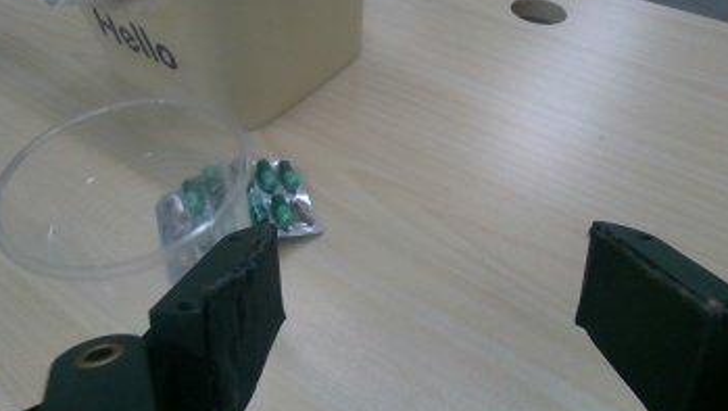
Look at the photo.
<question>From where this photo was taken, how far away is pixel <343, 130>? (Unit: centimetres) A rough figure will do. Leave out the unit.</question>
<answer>29</answer>
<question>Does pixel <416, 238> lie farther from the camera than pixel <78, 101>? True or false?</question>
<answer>False</answer>
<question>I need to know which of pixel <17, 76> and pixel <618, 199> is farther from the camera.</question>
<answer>pixel <17, 76></answer>
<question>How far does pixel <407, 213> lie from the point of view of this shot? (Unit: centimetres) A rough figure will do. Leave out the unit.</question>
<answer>25</answer>
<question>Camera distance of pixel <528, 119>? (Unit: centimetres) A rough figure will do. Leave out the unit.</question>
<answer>30</answer>
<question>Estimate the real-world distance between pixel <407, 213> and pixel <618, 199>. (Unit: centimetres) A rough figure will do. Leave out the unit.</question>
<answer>12</answer>
